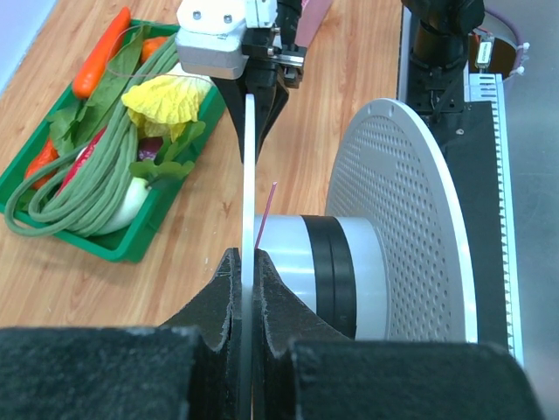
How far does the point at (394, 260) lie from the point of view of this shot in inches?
approximately 6.2 inches
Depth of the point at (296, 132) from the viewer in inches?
approximately 21.1 inches
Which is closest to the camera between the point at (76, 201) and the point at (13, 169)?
the point at (76, 201)
